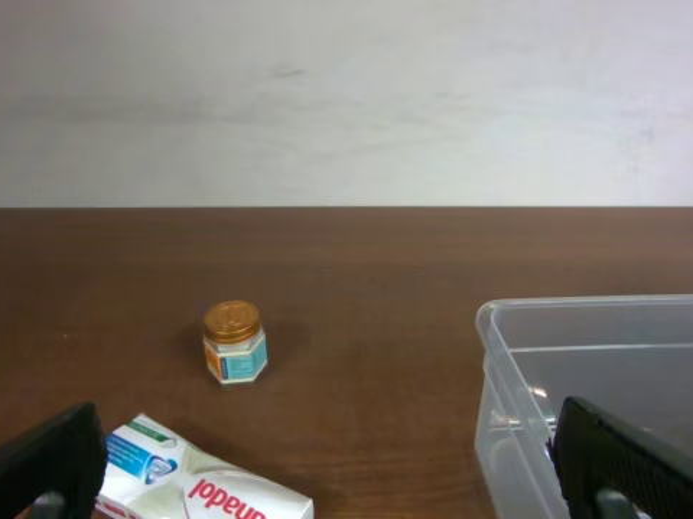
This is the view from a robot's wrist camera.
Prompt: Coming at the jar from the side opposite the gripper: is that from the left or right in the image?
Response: left

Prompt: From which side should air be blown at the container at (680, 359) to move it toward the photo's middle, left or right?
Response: right

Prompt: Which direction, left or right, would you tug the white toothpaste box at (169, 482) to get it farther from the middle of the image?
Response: left

